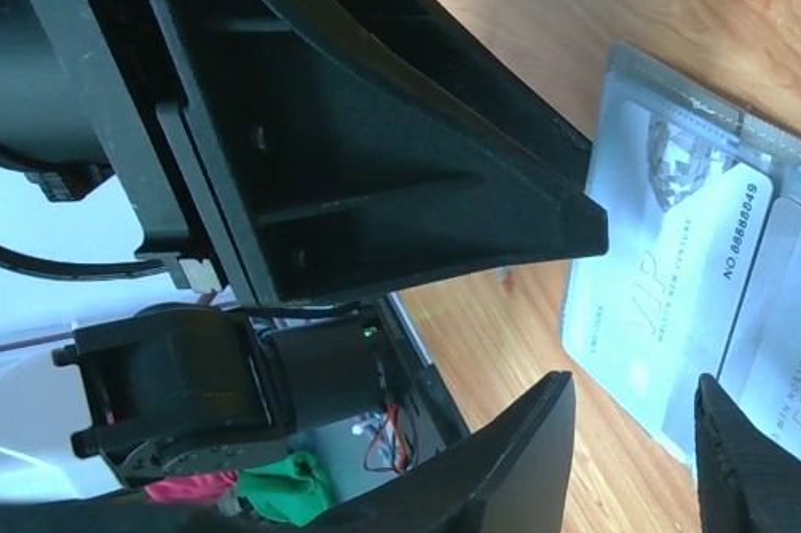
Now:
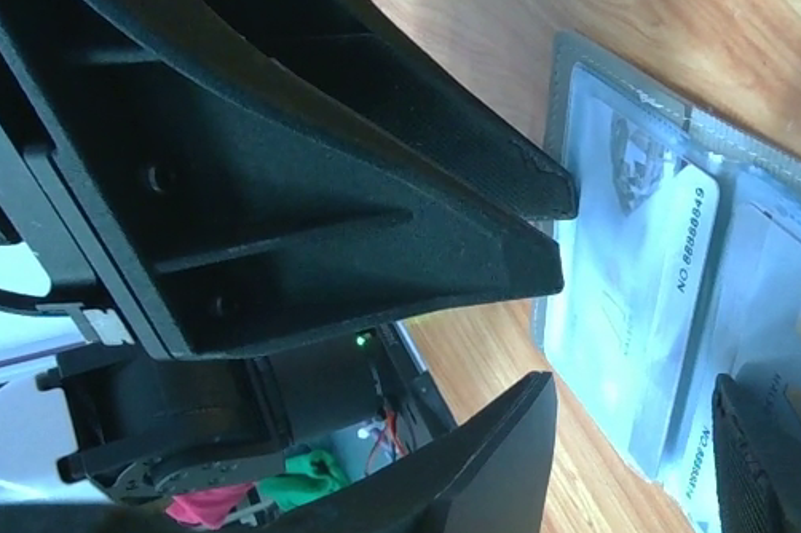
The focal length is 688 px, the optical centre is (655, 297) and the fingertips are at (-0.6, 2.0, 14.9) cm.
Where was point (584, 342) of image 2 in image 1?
[611, 331]
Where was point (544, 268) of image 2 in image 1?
[595, 231]
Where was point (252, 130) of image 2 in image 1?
[348, 104]
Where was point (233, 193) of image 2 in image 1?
[328, 155]
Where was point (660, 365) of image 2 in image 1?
[701, 347]
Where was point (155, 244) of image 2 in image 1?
[259, 198]
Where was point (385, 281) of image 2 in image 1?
[451, 240]
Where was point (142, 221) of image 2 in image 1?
[250, 175]
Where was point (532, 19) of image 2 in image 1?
[577, 26]
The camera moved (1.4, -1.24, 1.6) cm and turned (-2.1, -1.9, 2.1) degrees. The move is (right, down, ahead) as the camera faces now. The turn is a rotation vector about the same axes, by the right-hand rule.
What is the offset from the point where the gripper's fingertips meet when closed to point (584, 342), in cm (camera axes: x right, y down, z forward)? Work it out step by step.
Match in image 1: (611, 331)
Lens distortion: small
Without the rotation = (611, 331) rotated by (2.1, 1.9, -2.1) degrees = (635, 307)
Parallax in x = 635 - 584 = 51 px
Pixels from centre = 635 - 655 = -20 px
Depth = (focal length * move right - pixels from centre * move ahead) / parallax = (688 * 1.4 - (-20) * 1.6) / 51 = (963.2 - (-32)) / 51 = 995.2 / 51 = 19.5 cm
Right of the camera = (x - centre x) * depth / focal length = (584 - 655) * 19.5 / 688 = -2.0 cm
Down from the camera = (y - centre y) * depth / focal length = (342 - 297) * 19.5 / 688 = 1.3 cm
Offset = (right, down, depth) - fingertips = (-2.0, 1.3, 19.5) - (-0.6, 2.0, 14.9) = (-1.4, -0.7, 4.6) cm
If I closed now, would that point be between the fingertips? no
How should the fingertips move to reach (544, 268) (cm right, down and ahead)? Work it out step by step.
Match in image 1: (595, 231)
Lens distortion: small
Without the rotation = (595, 231) rotated by (2.1, 1.9, -2.1) degrees = (615, 207)
Parallax in x = 615 - 544 = 71 px
Pixels from centre = 615 - 655 = -40 px
Depth = (focal length * move right - pixels from centre * move ahead) / parallax = (688 * 1.4 - (-40) * 1.6) / 71 = (963.2 - (-64)) / 71 = 1027.2 / 71 = 14.5 cm
Right of the camera = (x - centre x) * depth / focal length = (544 - 655) * 14.5 / 688 = -2.3 cm
Down from the camera = (y - centre y) * depth / focal length = (268 - 297) * 14.5 / 688 = -0.6 cm
Offset = (right, down, depth) - fingertips = (-2.3, -0.6, 14.5) - (-0.6, 2.0, 14.9) = (-1.7, -2.6, -0.4) cm
If I closed now, would that point be between the fingertips? no
